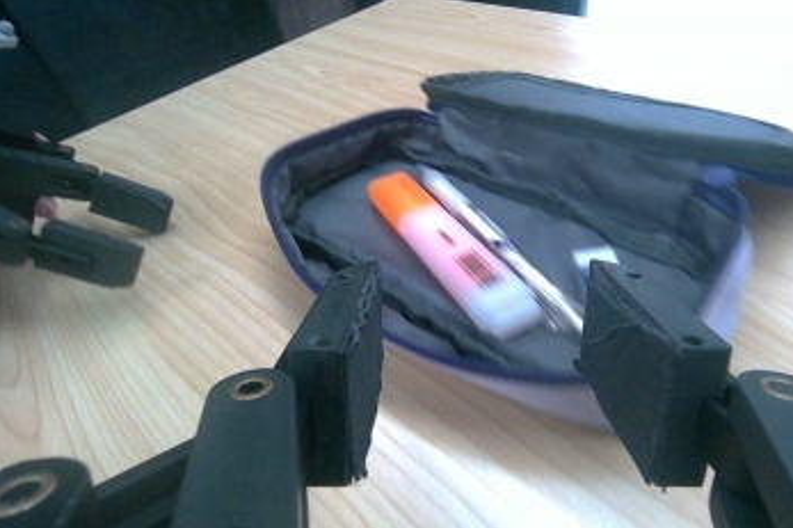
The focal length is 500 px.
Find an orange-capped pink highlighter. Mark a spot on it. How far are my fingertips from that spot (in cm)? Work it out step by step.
Where the fingertips would meet: at (481, 300), depth ≈ 11.2 cm
Orange-capped pink highlighter: at (478, 280), depth ≈ 19.9 cm
Forward = object depth − fingertip depth = 19.9 − 11.2 = 8.7 cm
Right of the fingertips ≈ 0.6 cm
Down from the fingertips ≈ -0.3 cm
Total distance = √(forward² + right² + down²) = √(8.7² + 0.6² + (-0.3)²) = 8.7 cm
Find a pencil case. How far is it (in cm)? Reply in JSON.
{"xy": [599, 170], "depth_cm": 24.1}
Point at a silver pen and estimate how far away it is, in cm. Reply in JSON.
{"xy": [563, 309], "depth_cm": 20.1}
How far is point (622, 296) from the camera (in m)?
0.087
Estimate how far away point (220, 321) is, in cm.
23.6
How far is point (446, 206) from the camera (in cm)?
25.7
